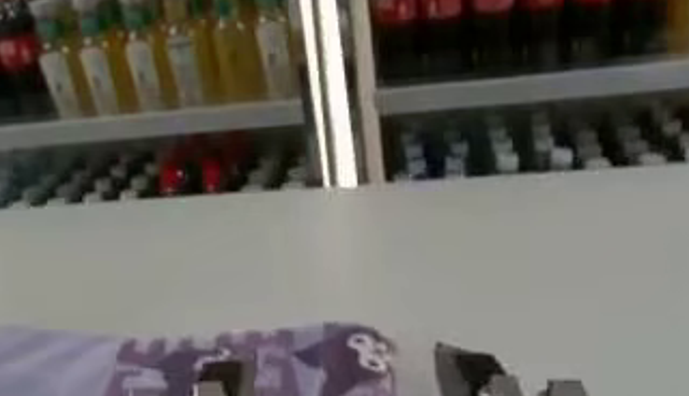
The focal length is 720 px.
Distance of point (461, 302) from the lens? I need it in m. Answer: I'd estimate 0.420 metres.
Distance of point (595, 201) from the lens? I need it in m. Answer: I'd estimate 0.515 metres.
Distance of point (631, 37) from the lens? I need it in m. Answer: I'd estimate 1.040 metres.
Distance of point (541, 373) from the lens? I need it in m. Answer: I'd estimate 0.355 metres.
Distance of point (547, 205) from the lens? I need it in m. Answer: I'd estimate 0.521 metres.
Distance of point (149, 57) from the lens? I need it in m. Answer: I'd estimate 1.116 metres.
